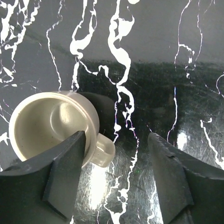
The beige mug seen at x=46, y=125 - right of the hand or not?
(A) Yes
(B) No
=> B
